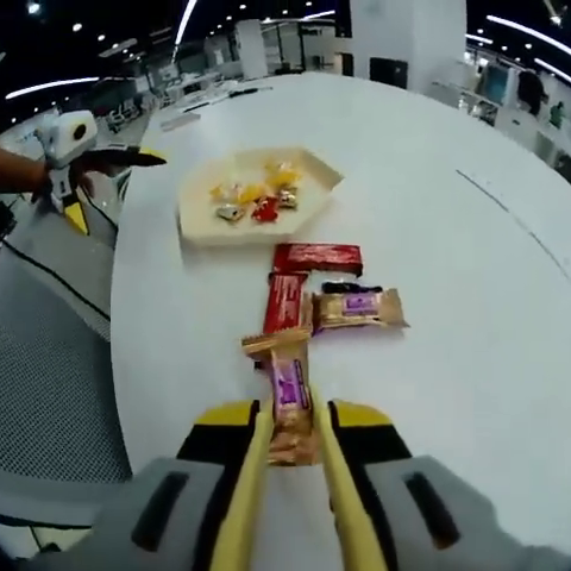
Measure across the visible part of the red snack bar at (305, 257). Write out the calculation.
Actual size ≈ 8.3 cm
Edge pixels: (275, 256), (361, 260)
Size in pixels = √((361 - 275)² + (260 - 256)²) = 86 px
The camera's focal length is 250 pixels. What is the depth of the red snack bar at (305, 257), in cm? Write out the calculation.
Distance from the camera = focal length × actual size / size in pixels = 250 × 8.3 / 86 = 24.1 cm
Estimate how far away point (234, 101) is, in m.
0.787
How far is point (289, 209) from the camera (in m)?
0.290
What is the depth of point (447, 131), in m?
0.477
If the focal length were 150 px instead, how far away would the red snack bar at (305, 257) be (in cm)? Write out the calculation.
Distance from the camera = focal length × actual size / size in pixels = 150 × 8.3 / 86 = 14.5 cm
